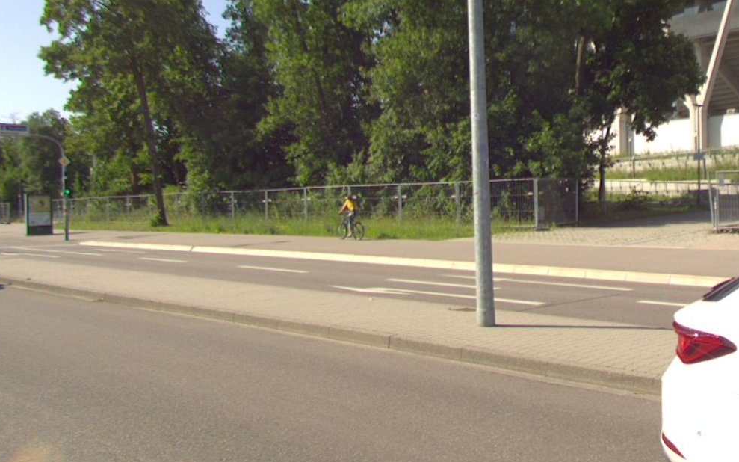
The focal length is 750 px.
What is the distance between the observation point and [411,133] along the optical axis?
34.9 metres

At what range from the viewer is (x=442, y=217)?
113 ft

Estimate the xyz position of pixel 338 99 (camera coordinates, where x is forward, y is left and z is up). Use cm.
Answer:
(4030, 160, 684)

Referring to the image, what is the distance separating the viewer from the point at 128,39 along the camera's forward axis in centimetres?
4632

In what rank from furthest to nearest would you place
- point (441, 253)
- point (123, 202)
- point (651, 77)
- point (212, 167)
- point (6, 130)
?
1. point (123, 202)
2. point (212, 167)
3. point (651, 77)
4. point (6, 130)
5. point (441, 253)

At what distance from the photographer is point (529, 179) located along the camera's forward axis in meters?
31.1

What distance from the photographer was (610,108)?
131 feet

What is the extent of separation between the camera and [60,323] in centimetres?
1082

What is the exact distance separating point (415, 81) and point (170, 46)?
17916 millimetres

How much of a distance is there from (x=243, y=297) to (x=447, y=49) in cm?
2253

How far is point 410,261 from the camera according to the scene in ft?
65.7

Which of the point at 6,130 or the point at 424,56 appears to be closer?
the point at 424,56

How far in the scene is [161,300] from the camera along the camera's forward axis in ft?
39.1

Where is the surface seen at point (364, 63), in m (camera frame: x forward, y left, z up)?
(39.07, 0.21, 8.51)

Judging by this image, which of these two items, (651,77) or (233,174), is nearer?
(651,77)

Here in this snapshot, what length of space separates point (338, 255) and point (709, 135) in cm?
5466

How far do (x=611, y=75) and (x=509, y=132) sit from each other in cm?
1088

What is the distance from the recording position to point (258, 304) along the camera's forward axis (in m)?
11.0

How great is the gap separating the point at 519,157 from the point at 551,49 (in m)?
4.78

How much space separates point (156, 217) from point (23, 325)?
4390cm

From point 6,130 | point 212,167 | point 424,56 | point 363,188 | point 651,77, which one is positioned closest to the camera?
point 424,56

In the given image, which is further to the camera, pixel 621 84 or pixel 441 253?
pixel 621 84

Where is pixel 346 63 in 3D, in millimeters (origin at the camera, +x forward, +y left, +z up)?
(39090, 1149, 8501)
